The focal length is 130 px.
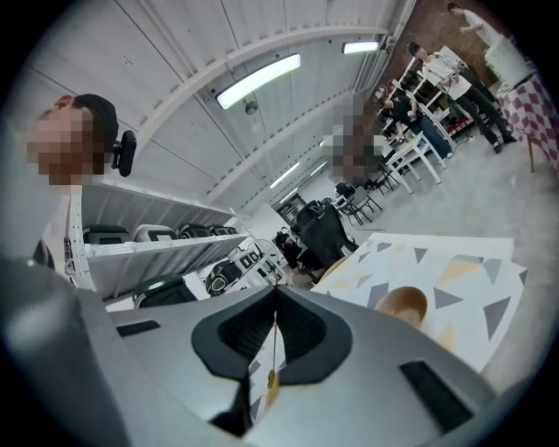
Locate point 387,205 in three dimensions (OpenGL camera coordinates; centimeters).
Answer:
(242.0, 29.7, -250.4)

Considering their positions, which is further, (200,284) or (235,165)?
(200,284)

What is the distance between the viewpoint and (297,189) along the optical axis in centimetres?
467.3

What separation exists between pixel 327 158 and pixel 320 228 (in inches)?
170.78

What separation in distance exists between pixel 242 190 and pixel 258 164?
0.950m

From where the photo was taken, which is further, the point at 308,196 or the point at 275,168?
the point at 308,196

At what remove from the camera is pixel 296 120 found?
2.682 metres

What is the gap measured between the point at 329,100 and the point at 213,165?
11.037ft

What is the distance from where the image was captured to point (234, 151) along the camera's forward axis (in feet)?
7.594

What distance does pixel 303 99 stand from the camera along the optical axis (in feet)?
7.274

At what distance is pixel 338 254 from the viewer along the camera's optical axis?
1126 mm

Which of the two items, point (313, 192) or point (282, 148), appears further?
point (313, 192)

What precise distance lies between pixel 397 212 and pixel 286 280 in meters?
2.317

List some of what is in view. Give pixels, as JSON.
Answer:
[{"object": "spoon", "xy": [273, 349]}]

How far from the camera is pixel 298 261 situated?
1534mm

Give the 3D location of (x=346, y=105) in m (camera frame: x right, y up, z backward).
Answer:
(1.836, 3.204, -2.774)

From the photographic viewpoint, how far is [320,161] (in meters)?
4.494

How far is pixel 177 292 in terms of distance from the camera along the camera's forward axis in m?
0.498
